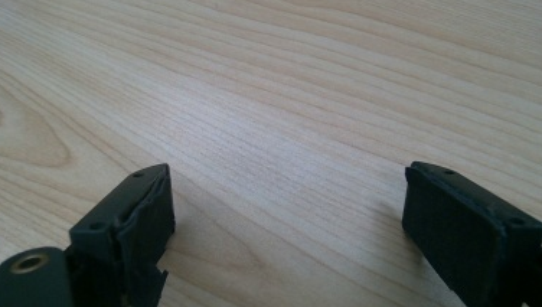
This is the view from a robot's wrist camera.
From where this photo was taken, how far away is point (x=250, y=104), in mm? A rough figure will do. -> 133
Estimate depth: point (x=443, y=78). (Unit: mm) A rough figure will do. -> 142
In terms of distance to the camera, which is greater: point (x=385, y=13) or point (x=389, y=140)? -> point (x=385, y=13)
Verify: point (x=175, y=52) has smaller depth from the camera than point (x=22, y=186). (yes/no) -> No.
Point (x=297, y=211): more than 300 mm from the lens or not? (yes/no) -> No.
